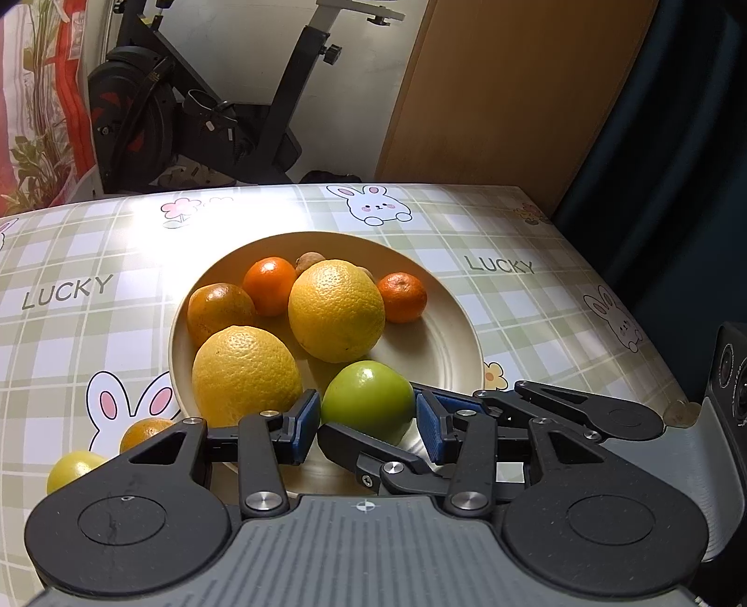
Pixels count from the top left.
the large yellow citrus at 335,306 broader than 8 centimeters
Write 1 for yes and 0 for no.
Answer:
0
Range to the green apple?
Answer:
14.2 centimeters.
Need depth of the large yellow citrus at 335,306 from the camera.
Answer:
17.9 centimeters.
